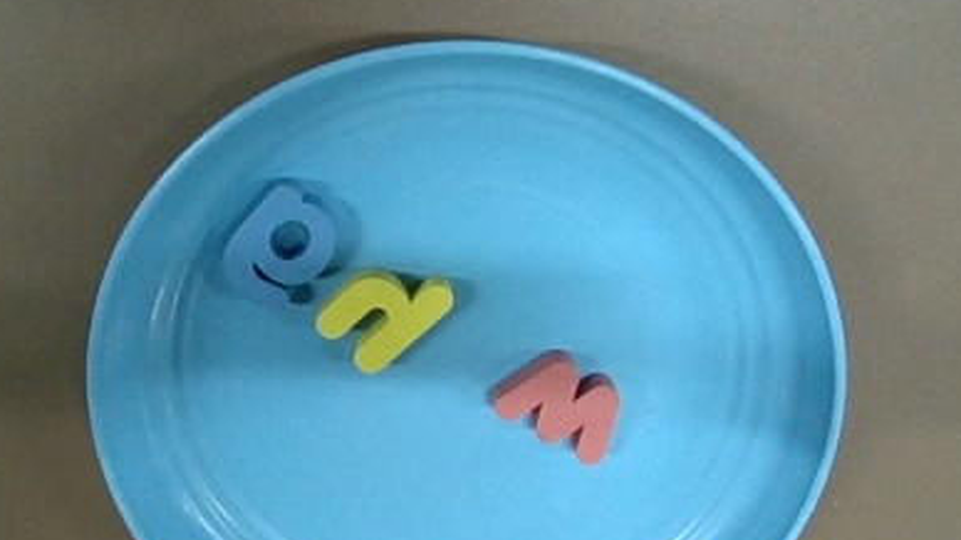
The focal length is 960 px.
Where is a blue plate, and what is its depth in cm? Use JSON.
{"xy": [382, 536], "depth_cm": 28.5}
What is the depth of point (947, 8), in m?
0.238
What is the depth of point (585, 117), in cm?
23.7
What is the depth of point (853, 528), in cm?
29.0
